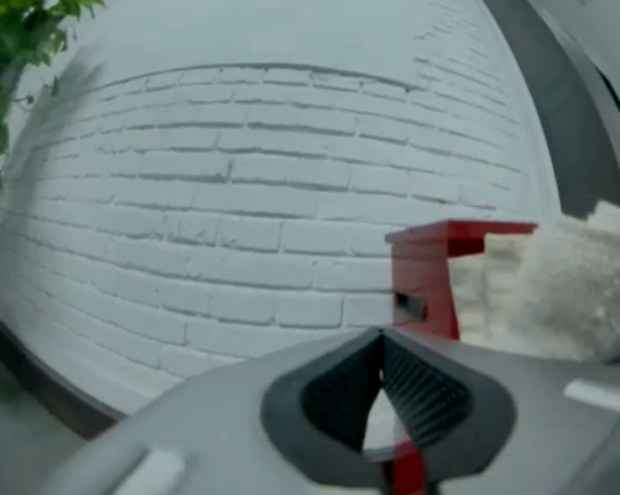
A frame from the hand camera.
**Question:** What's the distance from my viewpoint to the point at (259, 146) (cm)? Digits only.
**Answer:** 40.5

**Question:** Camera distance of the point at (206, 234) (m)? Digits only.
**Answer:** 0.396

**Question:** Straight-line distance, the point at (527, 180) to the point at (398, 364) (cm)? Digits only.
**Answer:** 65.7

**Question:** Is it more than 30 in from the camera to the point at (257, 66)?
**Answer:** No.

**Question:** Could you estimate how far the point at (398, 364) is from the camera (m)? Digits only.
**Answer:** 0.090

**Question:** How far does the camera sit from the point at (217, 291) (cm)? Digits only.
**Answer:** 38.7

